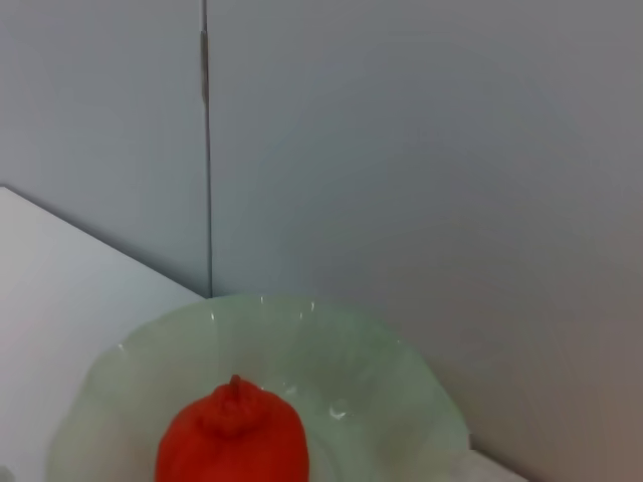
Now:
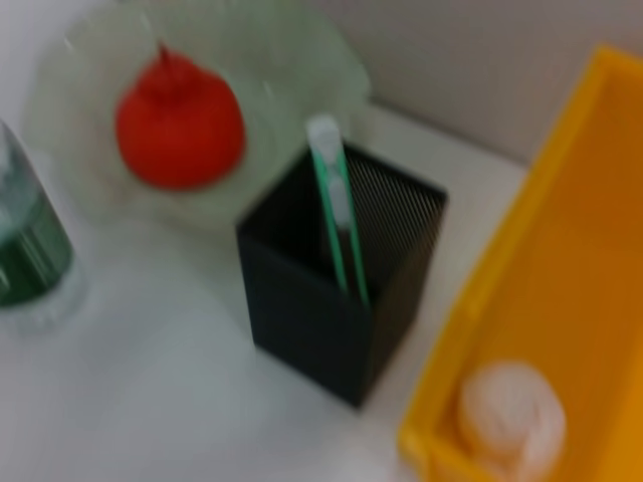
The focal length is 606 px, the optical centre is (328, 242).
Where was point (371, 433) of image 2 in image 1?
out of view
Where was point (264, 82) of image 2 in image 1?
[334, 401]
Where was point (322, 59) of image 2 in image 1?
[407, 391]
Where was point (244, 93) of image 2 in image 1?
[309, 412]
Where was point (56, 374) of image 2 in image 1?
out of view
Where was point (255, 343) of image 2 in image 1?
out of view
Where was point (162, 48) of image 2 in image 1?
[235, 378]
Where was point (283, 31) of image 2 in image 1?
[364, 350]
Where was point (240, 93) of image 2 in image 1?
[305, 411]
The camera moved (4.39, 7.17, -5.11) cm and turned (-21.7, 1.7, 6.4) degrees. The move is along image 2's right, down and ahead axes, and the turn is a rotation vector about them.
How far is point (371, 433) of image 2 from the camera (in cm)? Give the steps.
Same point in image 1: out of view, so can't triangulate
Depth by eye: about 32.3 cm
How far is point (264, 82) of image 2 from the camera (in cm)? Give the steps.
Same point in image 1: (334, 401)
Lens distortion: small
With the camera's turn undone = (334, 401) rotated by (21.7, -1.7, -6.4) degrees = (320, 167)
Disparity in y = 167 - 82 = 85 px
Pixels from centre = 167 - 242 = -75 px
Depth = (focal length * move down - pixels from centre * move ahead) / disparity = (606 * 7.17 - (-75) * (-5.11)) / 85 = (4345.02 - 383.25) / 85 = 3961.77 / 85 = 46.6 cm
